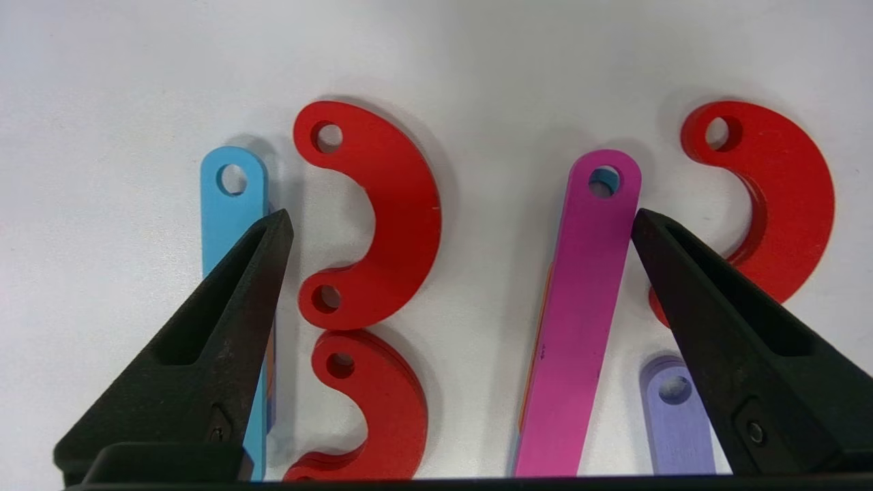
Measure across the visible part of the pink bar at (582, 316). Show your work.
Actual span ≈ 2.1 cm
Opposite edges: (542, 308), (611, 322)
Apparent span = √((611 - 542)² + (322 - 308)²) = 70 px
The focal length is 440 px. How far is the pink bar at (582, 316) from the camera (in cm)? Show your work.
Depth = focal length · actual span / apparent span = 440 · 2.1 / 70 = 13.2 cm
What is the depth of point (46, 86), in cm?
14.3
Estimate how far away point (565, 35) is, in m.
0.13
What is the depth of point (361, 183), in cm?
13.2
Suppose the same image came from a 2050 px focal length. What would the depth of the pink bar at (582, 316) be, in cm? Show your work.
Depth = focal length · actual span / apparent span = 2050 · 2.1 / 70 = 61.5 cm
